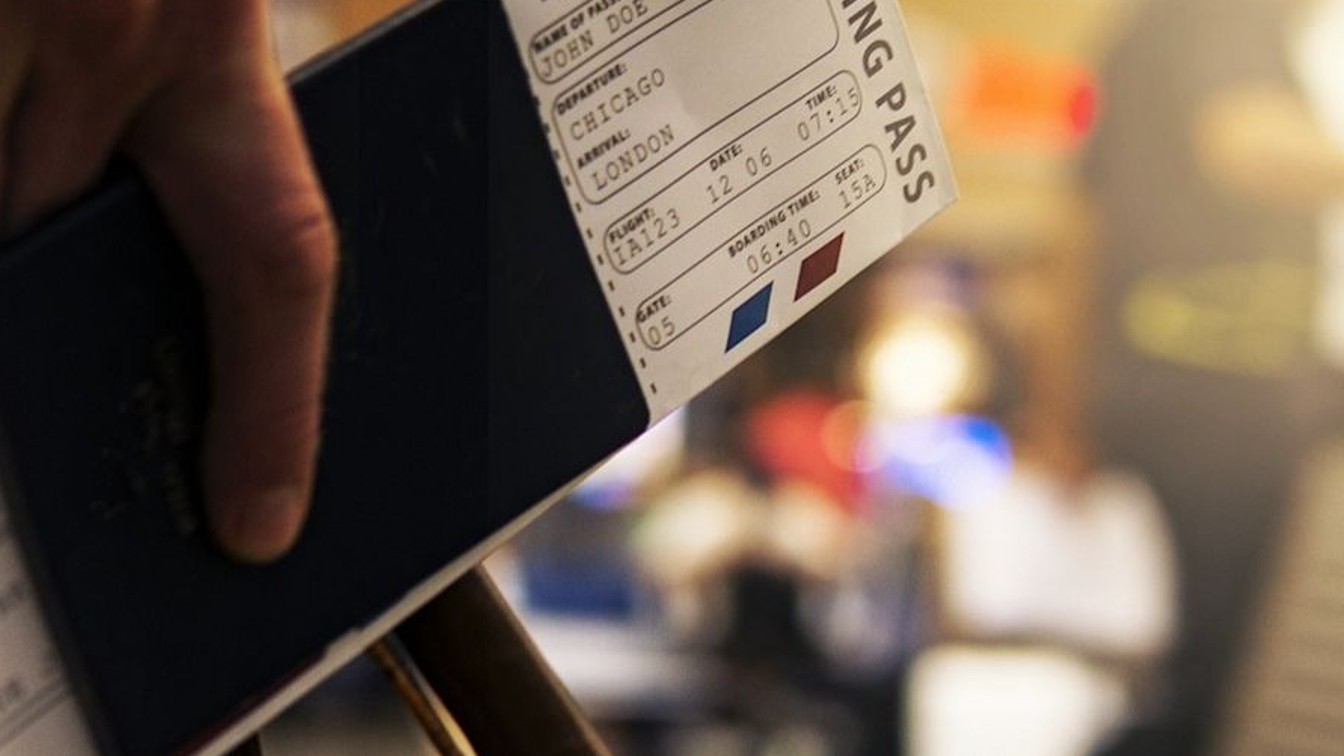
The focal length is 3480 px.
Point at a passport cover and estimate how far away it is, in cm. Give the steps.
Location: (400, 402)
Opposite edges: (52, 630), (540, 130)
Size in the image = √((540 - 52)² + (630 - 130)²) = 699 px
Real size ≈ 12.6 cm
Distance = focal length × real size / size in the image = 3480 × 12.6 / 699 = 62.7 cm
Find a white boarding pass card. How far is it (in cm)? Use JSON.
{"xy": [730, 104], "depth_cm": 67.9}
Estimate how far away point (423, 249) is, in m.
0.64
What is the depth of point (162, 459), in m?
0.60
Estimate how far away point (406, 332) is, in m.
0.64
